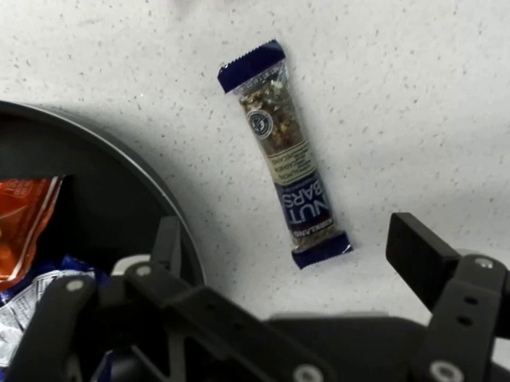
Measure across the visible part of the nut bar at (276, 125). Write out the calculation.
Actual size: about 16.5 cm
Endpoints: (246, 53), (331, 257)
Size in the image = sqrt((331 - 246)^2 + (257 - 53)^2) = 221 px
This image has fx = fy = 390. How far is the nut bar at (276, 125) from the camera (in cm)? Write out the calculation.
Distance from the camera = focal length * actual size / size in the image = 390 * 16.5 / 221 = 29.1 cm
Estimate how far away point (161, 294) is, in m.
0.099
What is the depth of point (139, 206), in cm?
29.7
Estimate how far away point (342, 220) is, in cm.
30.4
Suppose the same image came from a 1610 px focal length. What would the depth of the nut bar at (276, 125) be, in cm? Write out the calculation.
Distance from the camera = focal length * actual size / size in the image = 1610 * 16.5 / 221 = 120.2 cm
